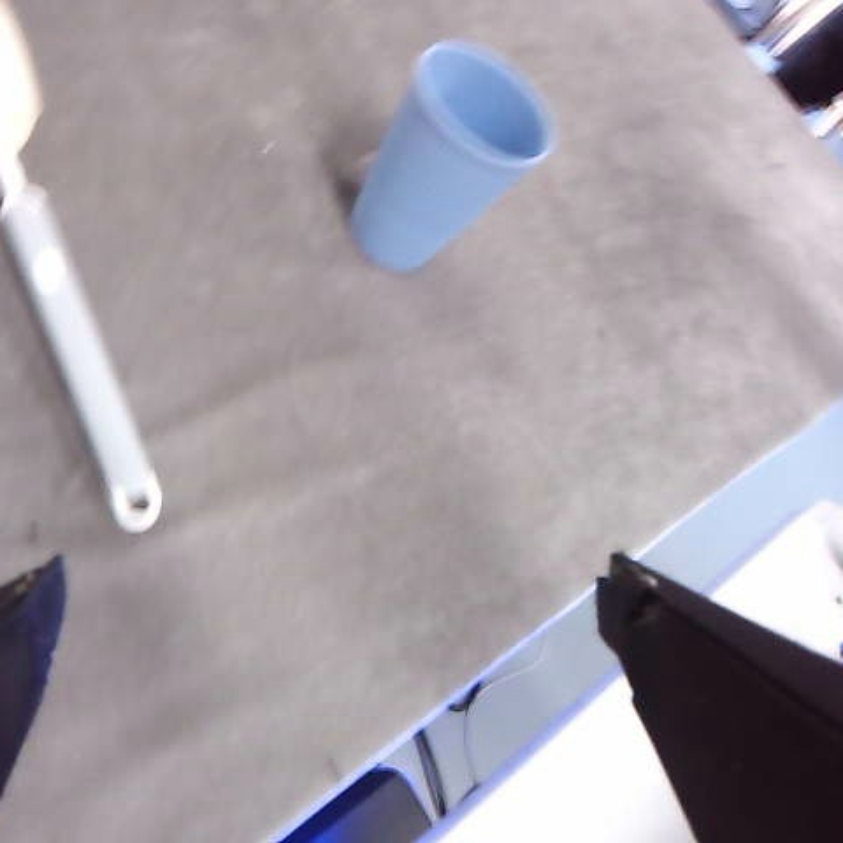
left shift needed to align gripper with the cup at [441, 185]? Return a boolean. False
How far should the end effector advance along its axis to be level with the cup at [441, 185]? 12.3 in
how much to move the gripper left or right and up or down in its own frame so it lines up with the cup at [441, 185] 2.1 in right and 1.7 in up
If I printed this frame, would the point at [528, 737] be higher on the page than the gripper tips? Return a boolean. False
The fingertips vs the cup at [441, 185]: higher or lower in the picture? Lower
